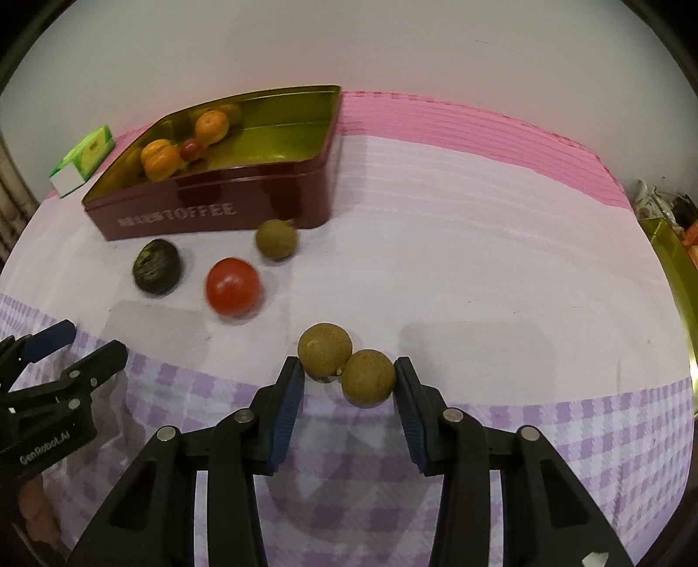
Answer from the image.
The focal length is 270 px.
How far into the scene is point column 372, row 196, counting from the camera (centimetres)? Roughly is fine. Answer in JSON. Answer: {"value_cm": 19}
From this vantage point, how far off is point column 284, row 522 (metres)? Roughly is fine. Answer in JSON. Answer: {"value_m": 0.09}
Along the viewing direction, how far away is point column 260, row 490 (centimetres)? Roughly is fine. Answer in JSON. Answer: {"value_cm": 10}
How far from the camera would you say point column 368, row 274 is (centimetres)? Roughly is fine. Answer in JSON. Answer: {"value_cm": 16}
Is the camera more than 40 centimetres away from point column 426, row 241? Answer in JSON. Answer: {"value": false}
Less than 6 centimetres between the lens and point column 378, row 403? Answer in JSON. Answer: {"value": false}
